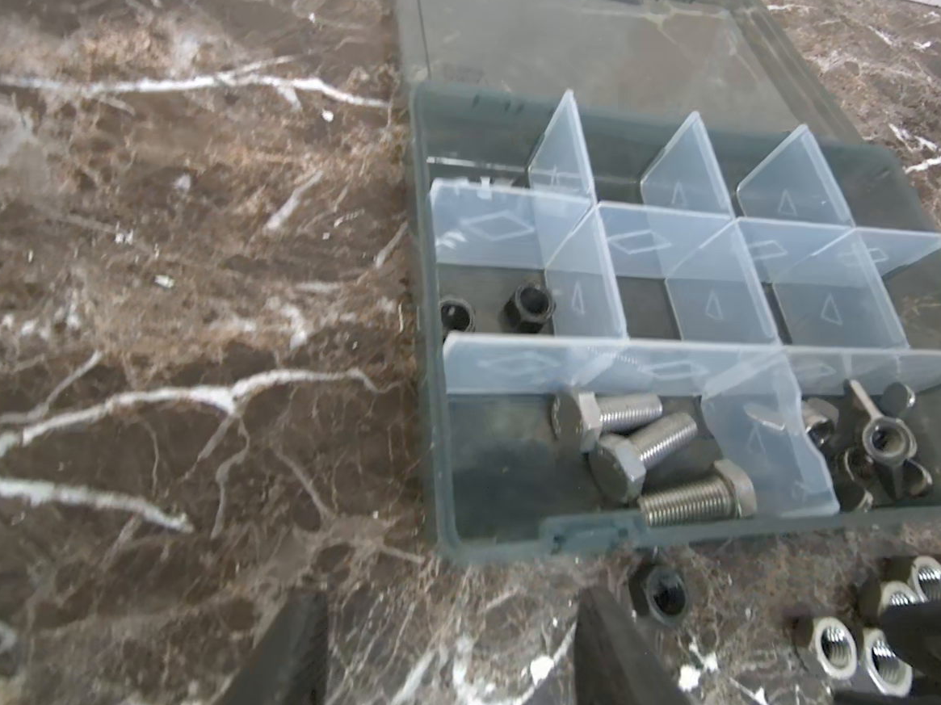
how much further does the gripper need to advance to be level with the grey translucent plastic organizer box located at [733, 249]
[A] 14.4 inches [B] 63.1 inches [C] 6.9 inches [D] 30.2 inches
C
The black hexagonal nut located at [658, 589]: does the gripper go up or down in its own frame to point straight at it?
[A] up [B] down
B
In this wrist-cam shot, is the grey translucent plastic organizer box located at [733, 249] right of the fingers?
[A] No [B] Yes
B
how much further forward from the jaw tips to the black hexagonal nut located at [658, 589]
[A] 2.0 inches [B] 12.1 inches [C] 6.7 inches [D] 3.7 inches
D
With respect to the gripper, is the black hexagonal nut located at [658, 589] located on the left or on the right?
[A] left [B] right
B
